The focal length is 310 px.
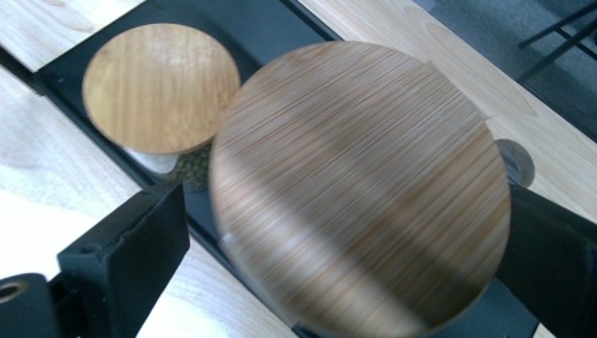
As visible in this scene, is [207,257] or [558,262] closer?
[558,262]

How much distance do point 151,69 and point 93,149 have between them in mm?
127

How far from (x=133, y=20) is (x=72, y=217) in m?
0.156

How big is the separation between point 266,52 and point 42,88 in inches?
6.28

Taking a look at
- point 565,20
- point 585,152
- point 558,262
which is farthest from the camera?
point 565,20

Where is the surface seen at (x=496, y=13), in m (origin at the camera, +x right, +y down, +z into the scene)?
(0.971, -0.764, 1.487)

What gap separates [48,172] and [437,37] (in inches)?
13.93

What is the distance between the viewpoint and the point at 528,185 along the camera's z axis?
0.270 metres

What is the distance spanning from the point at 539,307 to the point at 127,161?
223 mm

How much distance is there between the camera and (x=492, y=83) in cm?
29.8

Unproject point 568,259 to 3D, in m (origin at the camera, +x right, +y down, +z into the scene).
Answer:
(0.057, 0.019, 0.064)

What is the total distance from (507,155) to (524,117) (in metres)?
0.049

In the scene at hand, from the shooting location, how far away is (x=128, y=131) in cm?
12.2

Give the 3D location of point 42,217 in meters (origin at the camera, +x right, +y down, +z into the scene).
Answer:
(-0.176, 0.033, 0.210)

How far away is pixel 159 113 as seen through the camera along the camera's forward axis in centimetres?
12.6

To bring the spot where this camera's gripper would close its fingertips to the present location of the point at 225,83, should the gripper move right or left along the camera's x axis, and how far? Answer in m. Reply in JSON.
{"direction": "left", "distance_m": 0.041}

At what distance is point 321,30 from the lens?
26.3cm

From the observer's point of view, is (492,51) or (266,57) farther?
(492,51)

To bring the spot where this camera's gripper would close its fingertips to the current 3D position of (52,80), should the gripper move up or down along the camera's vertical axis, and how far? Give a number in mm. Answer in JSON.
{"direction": "up", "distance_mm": 68}

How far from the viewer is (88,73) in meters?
0.126

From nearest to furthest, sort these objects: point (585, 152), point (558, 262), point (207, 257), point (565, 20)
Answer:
point (558, 262) → point (207, 257) → point (585, 152) → point (565, 20)

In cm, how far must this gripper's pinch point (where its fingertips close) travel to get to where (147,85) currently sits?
8.6

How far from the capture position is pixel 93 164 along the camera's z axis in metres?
0.221

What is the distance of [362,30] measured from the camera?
290 mm

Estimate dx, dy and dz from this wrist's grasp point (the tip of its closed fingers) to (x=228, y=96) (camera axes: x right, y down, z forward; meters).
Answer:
(-0.039, -0.038, 0.021)

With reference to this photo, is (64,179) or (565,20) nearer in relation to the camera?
(64,179)

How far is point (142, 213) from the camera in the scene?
69mm
